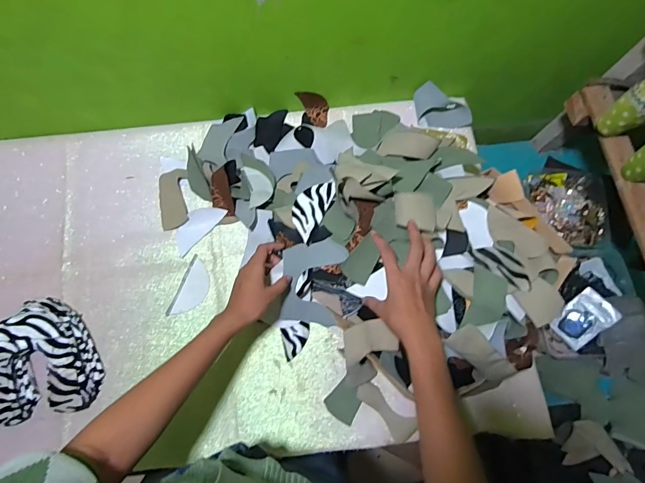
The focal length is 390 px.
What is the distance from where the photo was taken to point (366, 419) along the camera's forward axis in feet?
2.074

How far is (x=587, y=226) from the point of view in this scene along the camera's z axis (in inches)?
32.52

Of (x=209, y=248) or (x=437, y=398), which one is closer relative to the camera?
(x=437, y=398)

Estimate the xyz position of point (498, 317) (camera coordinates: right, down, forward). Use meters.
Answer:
(0.238, 0.104, 0.559)

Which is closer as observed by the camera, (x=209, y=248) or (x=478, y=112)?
(x=209, y=248)

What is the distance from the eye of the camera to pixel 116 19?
0.546 m

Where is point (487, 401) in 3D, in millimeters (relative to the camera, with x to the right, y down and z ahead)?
(261, 257, 653)

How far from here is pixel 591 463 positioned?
0.755m

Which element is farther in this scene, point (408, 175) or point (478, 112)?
point (478, 112)

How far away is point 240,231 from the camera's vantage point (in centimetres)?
70.7

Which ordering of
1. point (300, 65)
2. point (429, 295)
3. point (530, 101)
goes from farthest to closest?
point (530, 101) > point (300, 65) > point (429, 295)

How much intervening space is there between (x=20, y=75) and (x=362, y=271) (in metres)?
0.633

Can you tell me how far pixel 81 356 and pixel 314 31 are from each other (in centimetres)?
62.5

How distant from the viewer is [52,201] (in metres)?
0.688

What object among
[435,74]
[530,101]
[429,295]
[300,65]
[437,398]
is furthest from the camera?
[530,101]

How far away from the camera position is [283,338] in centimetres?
65.8

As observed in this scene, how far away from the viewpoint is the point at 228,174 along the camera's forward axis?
664 millimetres

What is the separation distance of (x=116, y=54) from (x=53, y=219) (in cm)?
31.3

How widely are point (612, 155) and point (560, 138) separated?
0.255 metres

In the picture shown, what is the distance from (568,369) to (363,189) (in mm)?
590

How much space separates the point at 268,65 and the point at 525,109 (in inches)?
22.18

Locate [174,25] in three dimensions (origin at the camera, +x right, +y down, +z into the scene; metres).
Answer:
(-0.220, -0.320, 0.568)

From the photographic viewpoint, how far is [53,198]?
690 millimetres
